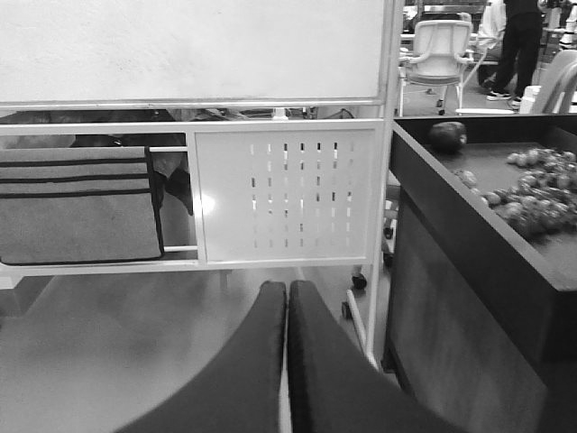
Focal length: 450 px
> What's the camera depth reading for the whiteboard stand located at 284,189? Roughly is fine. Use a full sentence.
The depth at the whiteboard stand located at 284,189 is 111 cm.
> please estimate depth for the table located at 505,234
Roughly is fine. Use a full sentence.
Looking through the camera, the table located at 505,234 is about 60 cm away.
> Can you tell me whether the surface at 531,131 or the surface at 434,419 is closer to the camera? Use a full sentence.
Measured from the camera, the closer of the surface at 531,131 and the surface at 434,419 is the surface at 434,419.
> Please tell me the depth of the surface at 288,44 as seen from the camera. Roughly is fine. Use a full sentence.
Looking through the camera, the surface at 288,44 is about 97 cm away.
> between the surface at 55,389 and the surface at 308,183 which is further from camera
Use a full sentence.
Of the surface at 55,389 and the surface at 308,183, the one farther from the camera is the surface at 55,389.
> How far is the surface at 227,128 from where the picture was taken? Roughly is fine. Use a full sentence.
Along the camera's viewing axis, the surface at 227,128 is 103 cm out.
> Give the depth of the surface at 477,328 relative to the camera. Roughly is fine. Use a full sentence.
The picture puts the surface at 477,328 at a depth of 78 cm.
